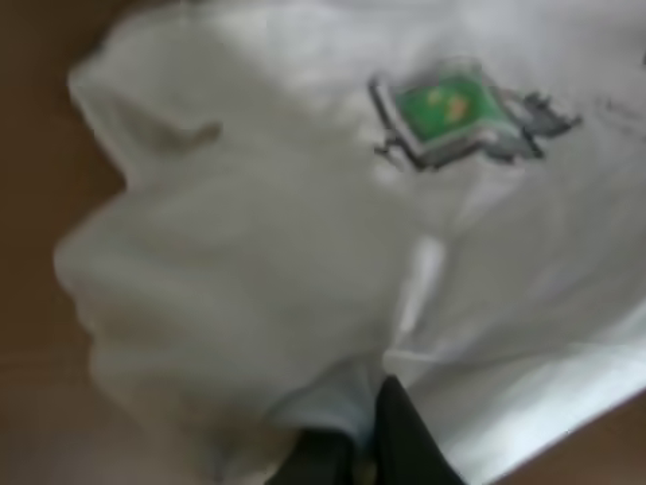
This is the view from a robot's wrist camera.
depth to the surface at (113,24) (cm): 35.8
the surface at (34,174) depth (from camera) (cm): 32.2
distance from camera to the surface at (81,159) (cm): 33.3
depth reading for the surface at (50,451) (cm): 29.5
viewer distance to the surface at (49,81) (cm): 33.7
